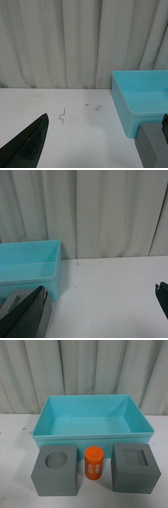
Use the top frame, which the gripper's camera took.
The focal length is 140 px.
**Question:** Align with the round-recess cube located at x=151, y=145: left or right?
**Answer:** From what I can see, right.

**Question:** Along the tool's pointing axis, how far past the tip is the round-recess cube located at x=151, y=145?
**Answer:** Still 10.7 centimeters.

